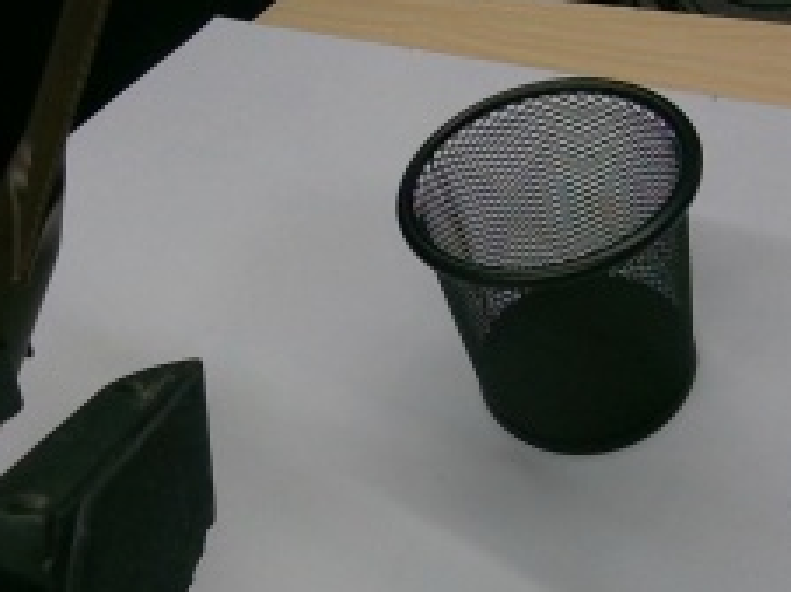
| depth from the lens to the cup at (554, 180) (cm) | 27.8 |
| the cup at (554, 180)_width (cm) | 7.8 |
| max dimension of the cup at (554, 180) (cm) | 12.4 |
